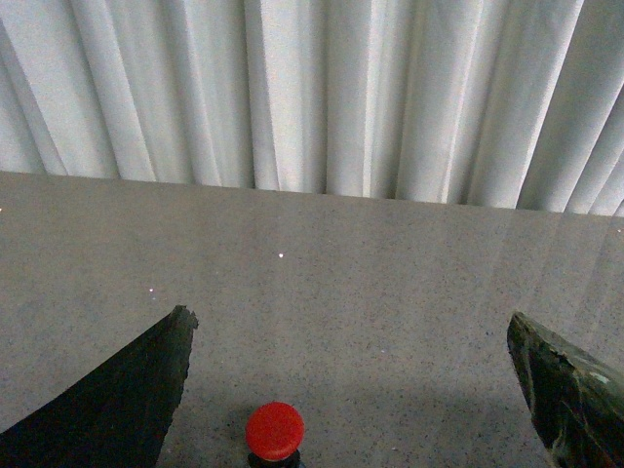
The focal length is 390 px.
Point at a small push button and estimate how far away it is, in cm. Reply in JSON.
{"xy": [274, 430], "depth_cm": 24.8}
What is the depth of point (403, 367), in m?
0.382
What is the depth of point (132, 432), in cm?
7.4
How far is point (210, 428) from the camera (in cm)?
33.0
